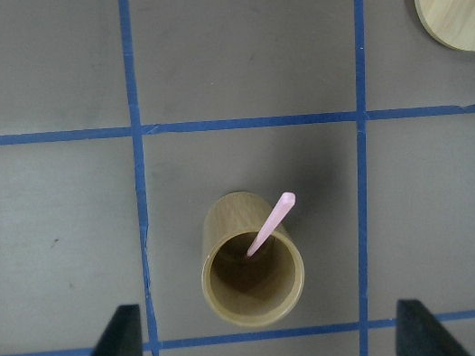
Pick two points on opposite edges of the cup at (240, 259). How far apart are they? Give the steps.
Actual size ~ 7.7 cm
Edges: (204, 258), (302, 261)
Apparent size = sqrt((302 - 204)**2 + (261 - 258)**2) = 98 px
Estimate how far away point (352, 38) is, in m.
0.434
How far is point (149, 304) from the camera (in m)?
0.461
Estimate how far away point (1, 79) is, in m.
0.418
